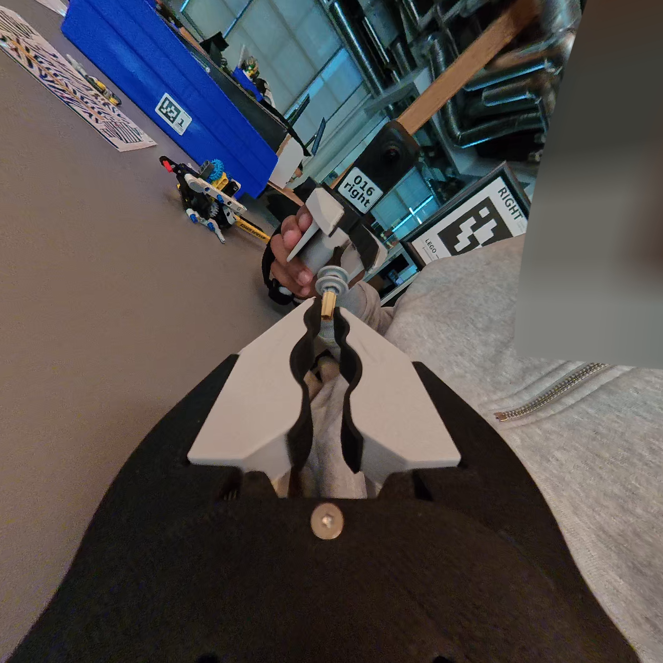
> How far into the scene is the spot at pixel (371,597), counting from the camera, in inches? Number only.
1.6
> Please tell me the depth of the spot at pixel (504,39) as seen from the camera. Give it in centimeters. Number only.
223.3
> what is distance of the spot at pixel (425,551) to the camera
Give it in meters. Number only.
0.047
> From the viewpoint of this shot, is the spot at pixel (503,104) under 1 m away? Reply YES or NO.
NO.
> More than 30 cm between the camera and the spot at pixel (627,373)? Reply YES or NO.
NO.
